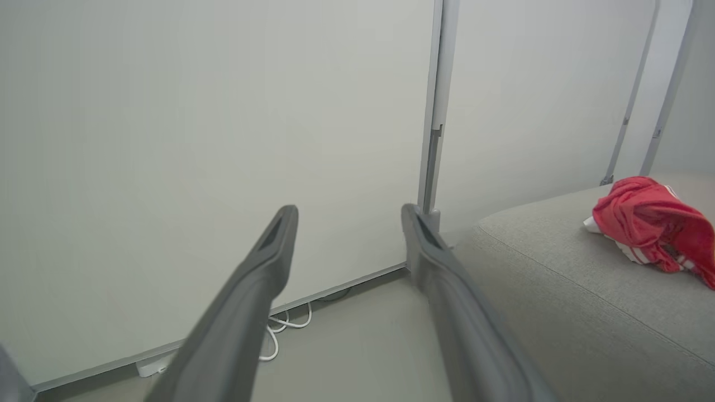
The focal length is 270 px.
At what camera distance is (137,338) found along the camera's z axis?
1.839 feet

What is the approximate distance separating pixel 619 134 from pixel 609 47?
19.83 inches

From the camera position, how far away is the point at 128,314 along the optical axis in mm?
537

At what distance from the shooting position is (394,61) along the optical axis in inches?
24.95

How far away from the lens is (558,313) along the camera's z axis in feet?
1.300

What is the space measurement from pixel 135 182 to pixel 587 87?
1461 millimetres

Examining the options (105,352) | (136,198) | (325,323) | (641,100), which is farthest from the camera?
(641,100)

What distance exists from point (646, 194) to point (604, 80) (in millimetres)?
1027

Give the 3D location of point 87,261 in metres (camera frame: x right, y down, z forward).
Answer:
(-0.493, 0.128, 0.476)

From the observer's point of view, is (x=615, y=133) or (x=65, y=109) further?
(x=615, y=133)

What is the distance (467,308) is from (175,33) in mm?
572

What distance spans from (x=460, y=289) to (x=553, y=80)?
1149 mm

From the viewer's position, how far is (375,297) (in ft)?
2.783

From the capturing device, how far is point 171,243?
53.4 centimetres

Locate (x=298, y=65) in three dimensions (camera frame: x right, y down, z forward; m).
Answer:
(-0.118, -0.253, 0.541)

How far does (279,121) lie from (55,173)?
37.6 cm

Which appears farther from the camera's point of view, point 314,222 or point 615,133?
point 615,133

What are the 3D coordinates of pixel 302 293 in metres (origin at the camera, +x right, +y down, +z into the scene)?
(-0.147, 0.273, 0.727)

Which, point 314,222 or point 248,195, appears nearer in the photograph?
point 248,195

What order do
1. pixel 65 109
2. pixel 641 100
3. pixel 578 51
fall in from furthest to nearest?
pixel 641 100, pixel 578 51, pixel 65 109

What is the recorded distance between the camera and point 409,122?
71.1 centimetres

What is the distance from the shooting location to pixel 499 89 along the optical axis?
32.21 inches

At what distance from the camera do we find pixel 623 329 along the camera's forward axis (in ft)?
1.086
